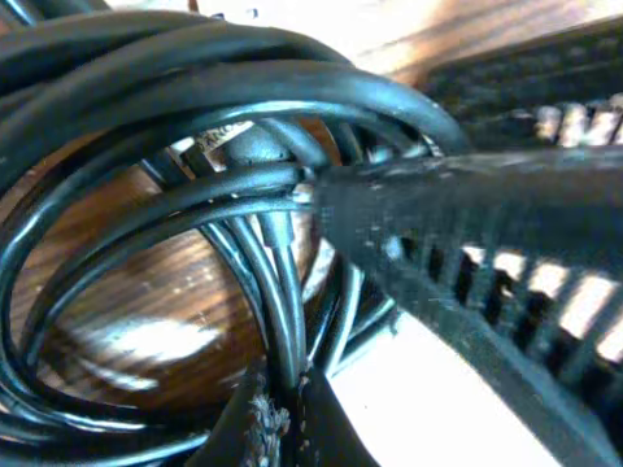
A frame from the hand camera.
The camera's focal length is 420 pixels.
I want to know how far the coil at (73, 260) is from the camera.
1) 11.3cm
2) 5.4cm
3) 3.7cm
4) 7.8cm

4) 7.8cm

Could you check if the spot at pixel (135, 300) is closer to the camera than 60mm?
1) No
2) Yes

1) No

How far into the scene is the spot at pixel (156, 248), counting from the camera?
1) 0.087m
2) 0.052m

1) 0.087m

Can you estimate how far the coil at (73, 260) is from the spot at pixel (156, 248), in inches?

0.6in

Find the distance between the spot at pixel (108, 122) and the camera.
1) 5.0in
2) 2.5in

2) 2.5in

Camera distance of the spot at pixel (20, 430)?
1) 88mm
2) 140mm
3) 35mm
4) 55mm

1) 88mm

